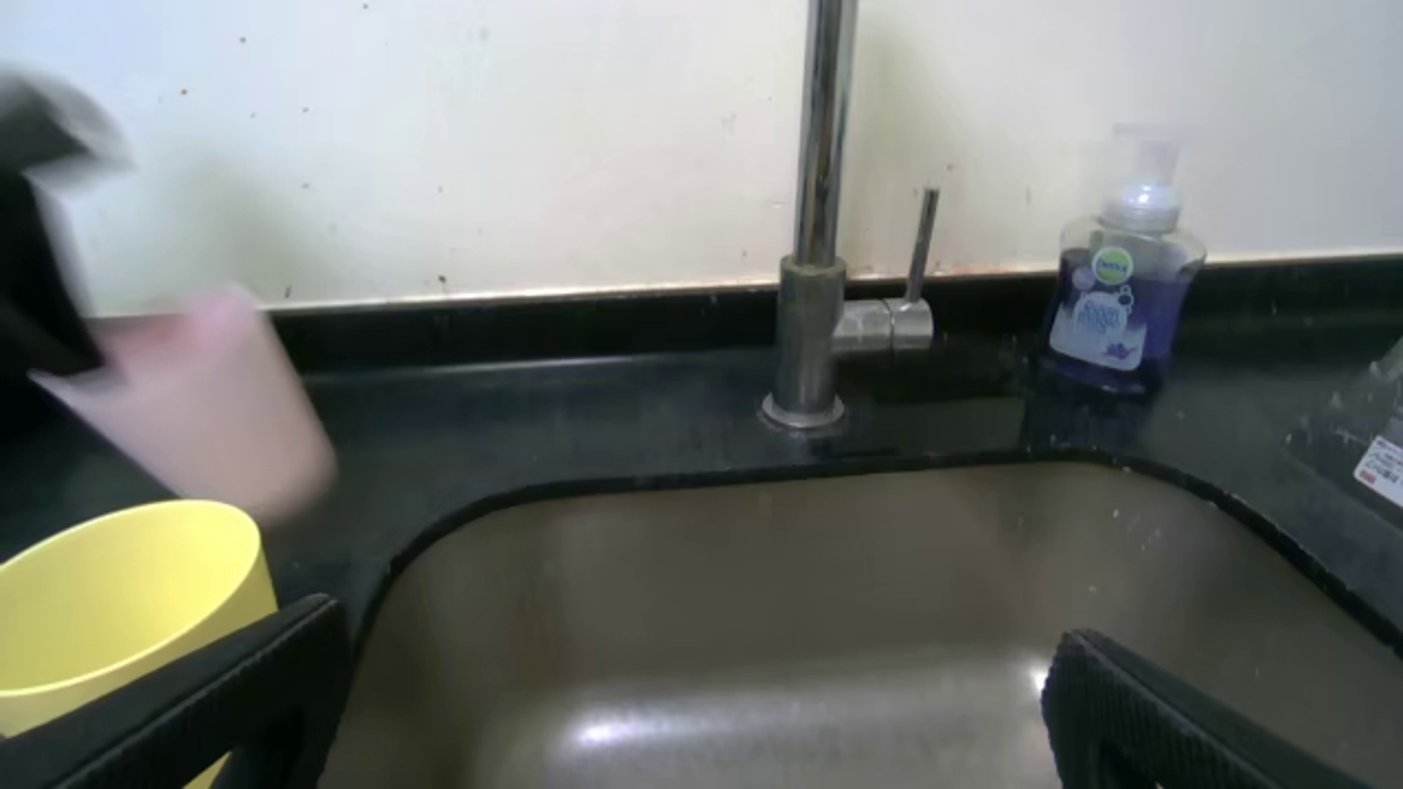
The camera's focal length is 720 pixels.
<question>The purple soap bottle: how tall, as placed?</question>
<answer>5.4 in</answer>
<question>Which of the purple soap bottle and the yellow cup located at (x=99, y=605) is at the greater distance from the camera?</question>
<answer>The purple soap bottle</answer>
